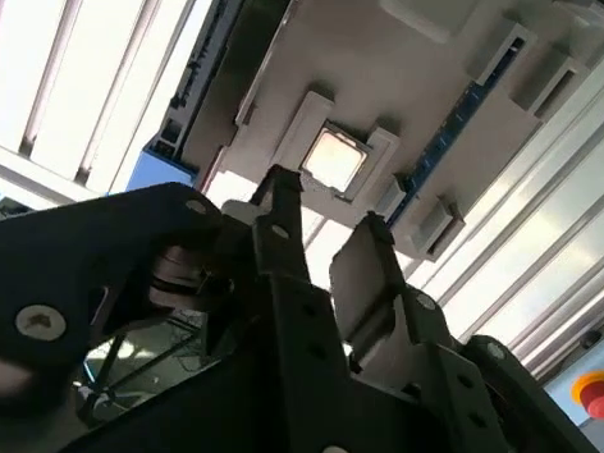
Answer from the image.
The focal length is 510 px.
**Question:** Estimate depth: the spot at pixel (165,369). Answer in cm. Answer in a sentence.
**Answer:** The z-distance from the camera to the spot at pixel (165,369) is 153.3 centimeters.

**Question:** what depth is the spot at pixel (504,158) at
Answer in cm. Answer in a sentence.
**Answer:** From the lens, the spot at pixel (504,158) is about 33.5 centimeters away.

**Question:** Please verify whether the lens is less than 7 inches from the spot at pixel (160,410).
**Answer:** yes

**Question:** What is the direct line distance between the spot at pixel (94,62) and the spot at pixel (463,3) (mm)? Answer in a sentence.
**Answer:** The vector from the spot at pixel (94,62) to the spot at pixel (463,3) has a length of 239 millimeters.

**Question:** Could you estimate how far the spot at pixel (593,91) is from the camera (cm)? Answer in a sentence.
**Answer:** From the viewpoint of this photo, the spot at pixel (593,91) is 32.0 centimeters away.

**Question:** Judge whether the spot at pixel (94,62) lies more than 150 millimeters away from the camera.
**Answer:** yes

